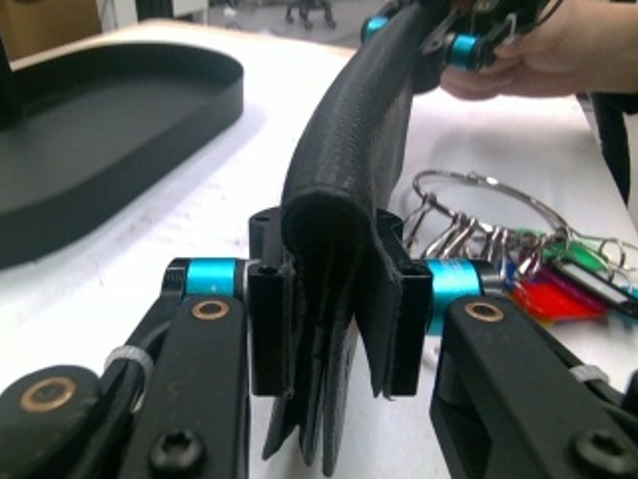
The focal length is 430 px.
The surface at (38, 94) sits 32.2 cm from the camera.
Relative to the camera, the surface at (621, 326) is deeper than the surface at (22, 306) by 3.0 cm.
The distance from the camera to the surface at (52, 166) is 26.0 cm.
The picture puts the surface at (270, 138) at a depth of 31.9 cm.
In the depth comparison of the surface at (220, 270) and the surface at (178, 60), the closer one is the surface at (220, 270).
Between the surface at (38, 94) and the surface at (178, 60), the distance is 12.3 cm.
